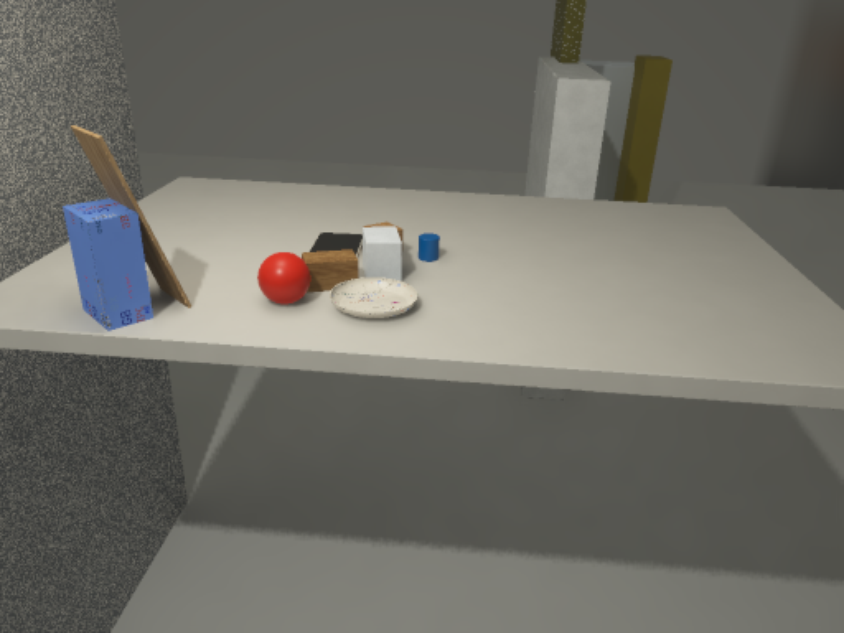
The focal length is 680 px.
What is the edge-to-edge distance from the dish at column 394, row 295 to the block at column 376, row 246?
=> ~2.1 cm
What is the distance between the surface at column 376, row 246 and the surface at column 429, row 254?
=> ~12.4 cm
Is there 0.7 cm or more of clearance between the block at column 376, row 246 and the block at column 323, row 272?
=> Yep
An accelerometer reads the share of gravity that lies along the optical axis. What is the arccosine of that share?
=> ~65°
